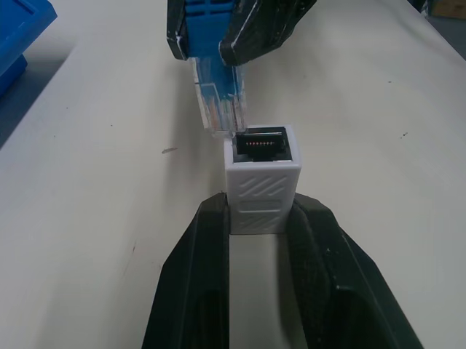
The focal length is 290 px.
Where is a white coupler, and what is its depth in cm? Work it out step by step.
Position in the image: (261, 179)
Edge pixels: (226, 182), (297, 178)
Size in the image = √((297 − 226)² + (182 − 178)²) = 71 px
Physical size ≈ 2.0 cm
Depth = focal length × physical size / size in the image = 290 × 2.0 / 71 = 8.2 cm
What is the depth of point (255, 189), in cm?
8.3
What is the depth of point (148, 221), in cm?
11.1
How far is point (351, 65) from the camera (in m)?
0.185
